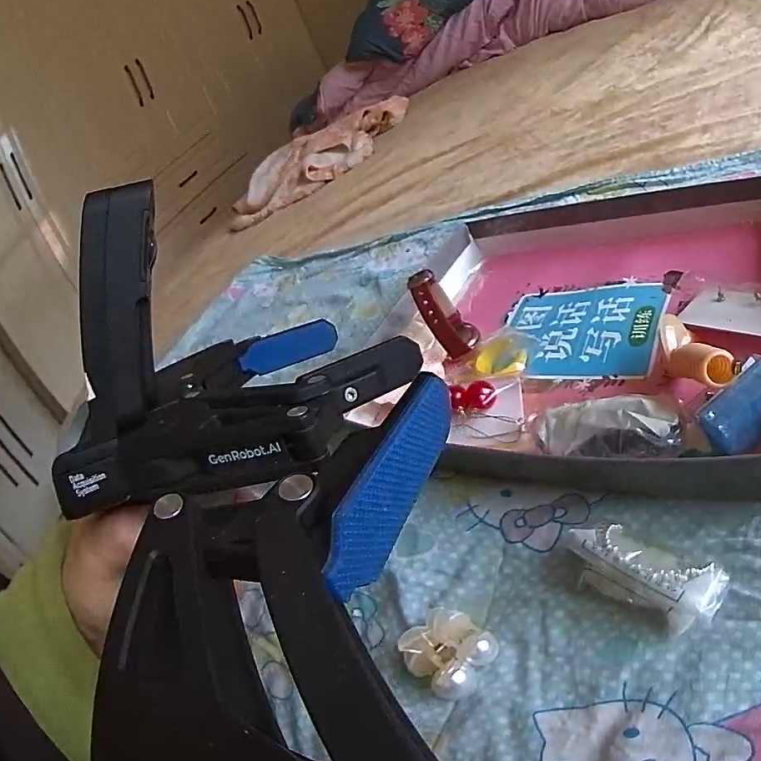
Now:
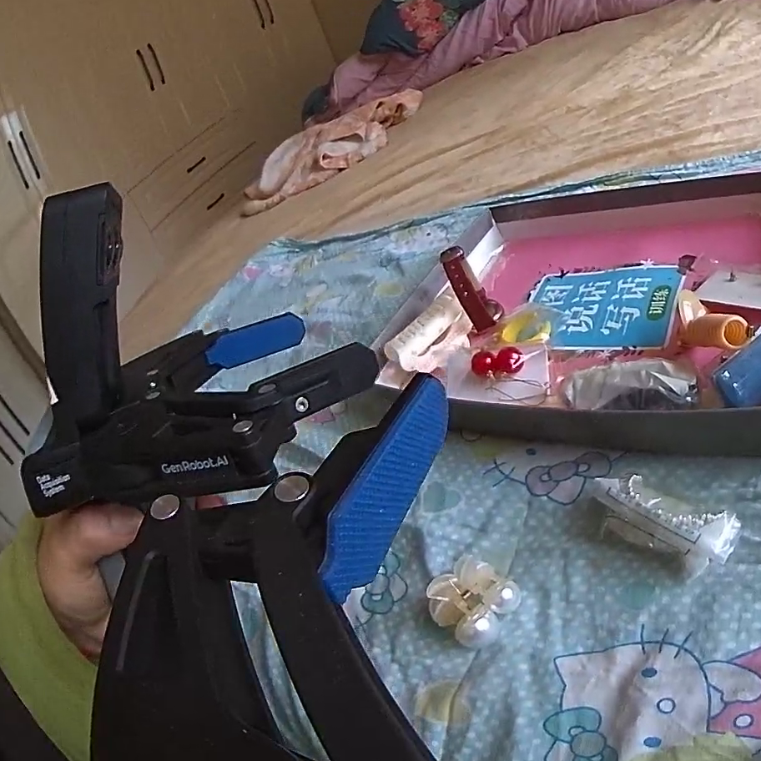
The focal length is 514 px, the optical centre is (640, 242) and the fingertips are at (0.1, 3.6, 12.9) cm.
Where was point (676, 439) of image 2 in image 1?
[658, 483]
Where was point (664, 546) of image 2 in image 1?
[645, 602]
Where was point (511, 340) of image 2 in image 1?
[484, 370]
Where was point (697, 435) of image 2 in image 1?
[681, 480]
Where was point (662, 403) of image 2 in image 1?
[640, 446]
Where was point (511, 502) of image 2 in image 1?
[485, 548]
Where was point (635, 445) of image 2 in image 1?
[615, 487]
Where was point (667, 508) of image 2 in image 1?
[647, 562]
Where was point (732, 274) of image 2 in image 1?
[720, 294]
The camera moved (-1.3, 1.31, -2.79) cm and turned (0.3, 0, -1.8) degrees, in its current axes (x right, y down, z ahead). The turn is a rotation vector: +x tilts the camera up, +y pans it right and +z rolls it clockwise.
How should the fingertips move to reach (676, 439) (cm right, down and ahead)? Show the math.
In image 1: (658, 483)
Lens distortion: too large to triangulate
Estimated depth ≈ 23.6 cm
Right of the camera ≈ 1.7 cm
Down from the camera ≈ 9.5 cm
Offset = (right, down, depth) - fingertips = (1.7, 9.5, 23.6) - (0.1, 3.6, 12.9) = (1.6, 5.9, 10.7) cm
Between the fingers? no
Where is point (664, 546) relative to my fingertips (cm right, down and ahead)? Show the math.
In image 1: (645, 602)
Lens distortion: too large to triangulate
Estimated depth ≈ 19.8 cm
Right of the camera ≈ 1.0 cm
Down from the camera ≈ 13.4 cm
Offset = (right, down, depth) - fingertips = (1.0, 13.4, 19.8) - (0.1, 3.6, 12.9) = (0.9, 9.8, 6.9) cm
Between the fingers? no
